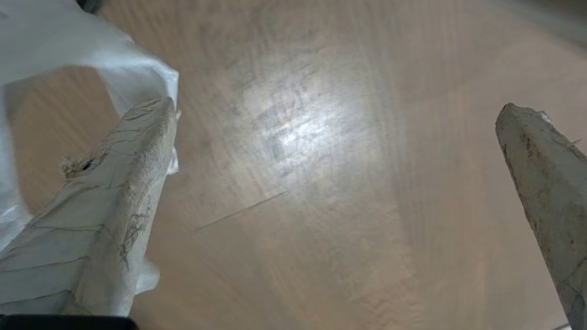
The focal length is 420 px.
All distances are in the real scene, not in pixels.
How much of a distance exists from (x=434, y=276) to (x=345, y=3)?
1.645 ft

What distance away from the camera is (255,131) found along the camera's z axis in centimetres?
50.4

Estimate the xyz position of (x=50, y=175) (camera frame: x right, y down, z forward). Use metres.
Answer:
(-0.260, 0.011, 0.459)

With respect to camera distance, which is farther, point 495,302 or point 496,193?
point 495,302

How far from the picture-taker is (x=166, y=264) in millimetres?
588

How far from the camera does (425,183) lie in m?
0.60

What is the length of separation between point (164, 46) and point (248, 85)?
3.79 inches

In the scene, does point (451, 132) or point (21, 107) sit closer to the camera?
point (21, 107)

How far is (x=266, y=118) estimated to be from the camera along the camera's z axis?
496 mm

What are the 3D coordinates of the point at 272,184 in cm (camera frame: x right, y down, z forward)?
(-2.7, 2.5, 55.3)

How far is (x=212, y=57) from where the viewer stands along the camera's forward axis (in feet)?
1.41

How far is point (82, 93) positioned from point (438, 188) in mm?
471

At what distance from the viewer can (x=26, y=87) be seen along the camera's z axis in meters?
0.39

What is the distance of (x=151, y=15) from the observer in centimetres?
39.0

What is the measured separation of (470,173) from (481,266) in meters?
0.22

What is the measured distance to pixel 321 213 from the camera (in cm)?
59.6

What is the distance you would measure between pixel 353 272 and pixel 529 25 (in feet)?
1.41

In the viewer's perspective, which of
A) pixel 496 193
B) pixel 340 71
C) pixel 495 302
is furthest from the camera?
pixel 495 302

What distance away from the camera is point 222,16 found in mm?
406

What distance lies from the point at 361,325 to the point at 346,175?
34.0 centimetres

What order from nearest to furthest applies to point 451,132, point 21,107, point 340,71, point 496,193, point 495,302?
point 21,107 → point 340,71 → point 451,132 → point 496,193 → point 495,302

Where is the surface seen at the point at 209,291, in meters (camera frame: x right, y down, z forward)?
(-0.124, 0.187, 0.640)

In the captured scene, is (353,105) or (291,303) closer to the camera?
(353,105)
